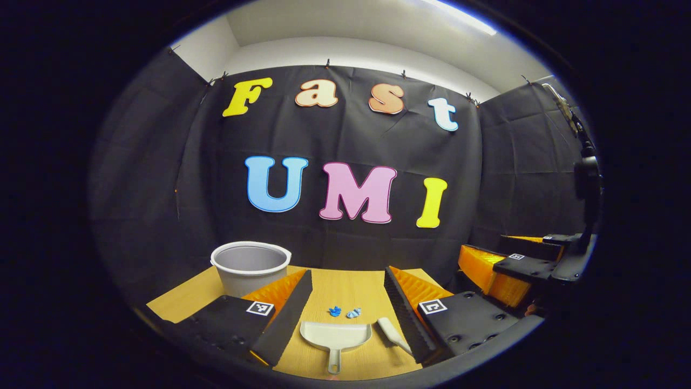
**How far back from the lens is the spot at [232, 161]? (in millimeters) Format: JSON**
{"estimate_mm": 800}

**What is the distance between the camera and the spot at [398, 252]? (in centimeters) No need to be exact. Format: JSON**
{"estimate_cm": 86}

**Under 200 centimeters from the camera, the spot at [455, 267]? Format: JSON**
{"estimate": true}

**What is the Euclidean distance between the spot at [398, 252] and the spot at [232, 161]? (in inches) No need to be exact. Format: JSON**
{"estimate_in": 42}

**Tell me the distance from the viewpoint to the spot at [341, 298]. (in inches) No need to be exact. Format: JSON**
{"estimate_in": 21}

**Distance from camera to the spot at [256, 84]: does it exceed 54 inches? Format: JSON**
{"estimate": false}

